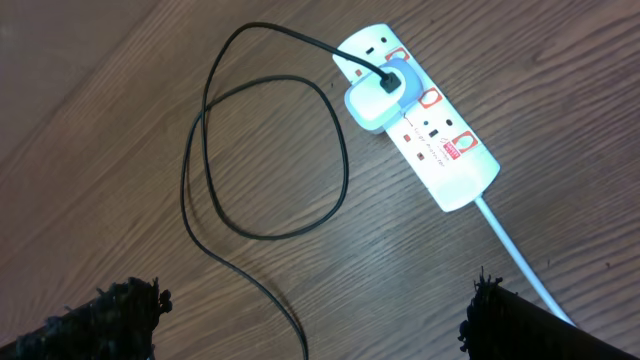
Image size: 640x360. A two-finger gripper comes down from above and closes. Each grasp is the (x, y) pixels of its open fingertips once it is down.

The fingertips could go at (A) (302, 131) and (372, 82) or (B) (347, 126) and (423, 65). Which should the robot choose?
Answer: B

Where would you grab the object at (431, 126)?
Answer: [[348, 127], [426, 68]]

